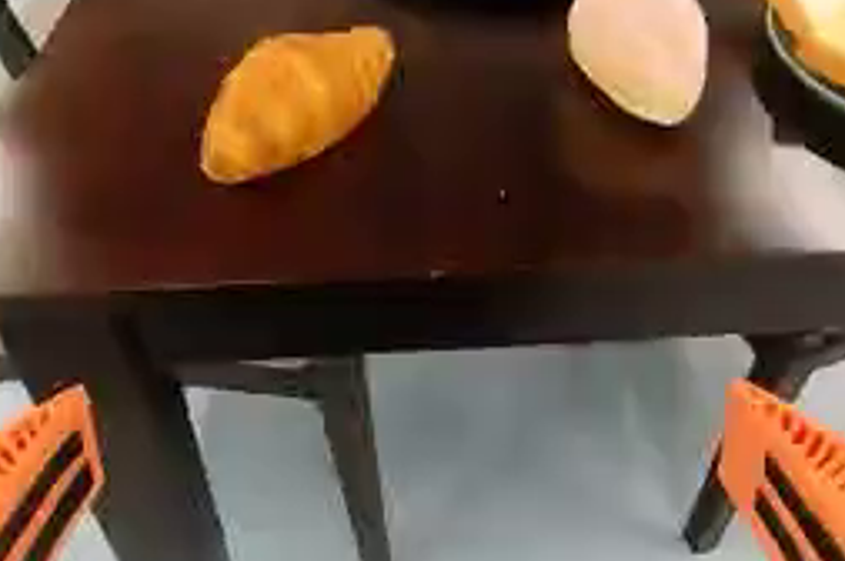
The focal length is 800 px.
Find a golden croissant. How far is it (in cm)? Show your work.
Position in the image: (298, 91)
Edge pixels: (275, 39), (314, 156)
Span in pixels = sqrt((314 - 275)^2 + (156 - 39)^2) = 123 px
Actual span: about 6.5 cm
Distance = focal length * actual span / span in pixels = 800 * 6.5 / 123 = 42.3 cm
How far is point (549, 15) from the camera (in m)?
0.541
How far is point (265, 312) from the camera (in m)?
0.355
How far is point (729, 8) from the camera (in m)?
0.544
